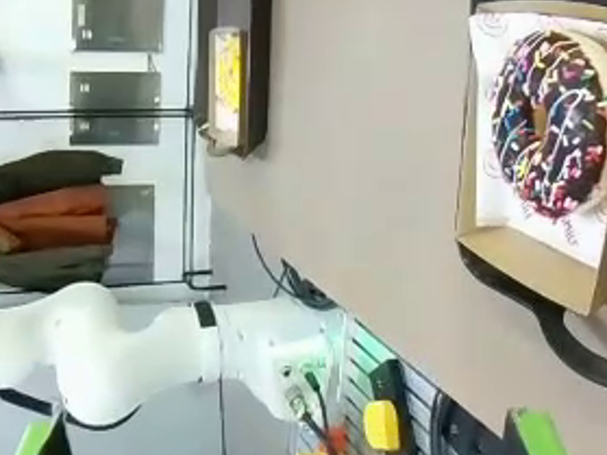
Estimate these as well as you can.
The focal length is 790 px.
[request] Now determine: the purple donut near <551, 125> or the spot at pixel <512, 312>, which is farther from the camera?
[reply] the spot at pixel <512, 312>
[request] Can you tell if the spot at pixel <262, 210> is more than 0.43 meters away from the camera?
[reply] yes
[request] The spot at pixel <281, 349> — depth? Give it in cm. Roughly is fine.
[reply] 111 centimeters
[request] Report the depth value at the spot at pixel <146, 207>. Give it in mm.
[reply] 4436 millimeters
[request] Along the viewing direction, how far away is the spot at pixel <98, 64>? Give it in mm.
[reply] 4188 millimeters
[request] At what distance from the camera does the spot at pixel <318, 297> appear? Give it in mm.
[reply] 1127 millimeters
